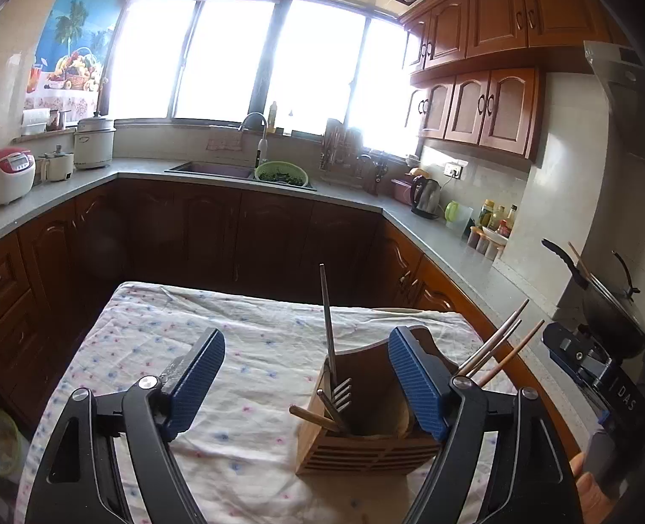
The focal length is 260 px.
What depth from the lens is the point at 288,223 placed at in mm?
1289

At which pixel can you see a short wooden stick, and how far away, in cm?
(313, 418), 16.5 cm

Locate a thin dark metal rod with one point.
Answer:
(328, 318)

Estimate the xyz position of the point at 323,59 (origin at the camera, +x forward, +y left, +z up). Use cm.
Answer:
(153.7, -3.7, 151.8)

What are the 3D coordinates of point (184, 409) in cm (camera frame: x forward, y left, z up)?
(6.6, 4.4, -4.8)

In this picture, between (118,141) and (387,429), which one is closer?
(387,429)

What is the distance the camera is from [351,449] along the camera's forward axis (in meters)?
0.182

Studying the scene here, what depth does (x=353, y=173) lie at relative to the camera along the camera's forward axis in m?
1.615

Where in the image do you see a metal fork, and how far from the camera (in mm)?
[338, 401], 184 mm

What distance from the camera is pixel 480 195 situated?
1.288 metres

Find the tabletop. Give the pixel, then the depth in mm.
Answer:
(240, 364), 342 mm

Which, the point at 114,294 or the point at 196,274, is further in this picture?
the point at 196,274

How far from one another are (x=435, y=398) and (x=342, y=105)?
6.746ft

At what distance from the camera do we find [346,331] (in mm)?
464

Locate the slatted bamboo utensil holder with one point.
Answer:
(370, 424)

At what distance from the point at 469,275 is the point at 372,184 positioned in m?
1.060

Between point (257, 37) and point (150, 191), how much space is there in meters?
1.414

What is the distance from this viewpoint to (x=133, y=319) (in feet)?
1.128

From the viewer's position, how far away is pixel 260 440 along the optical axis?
245mm

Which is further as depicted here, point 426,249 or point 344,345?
point 426,249

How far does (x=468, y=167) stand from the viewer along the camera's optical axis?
1.403 metres

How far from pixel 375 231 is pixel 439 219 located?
0.475 metres
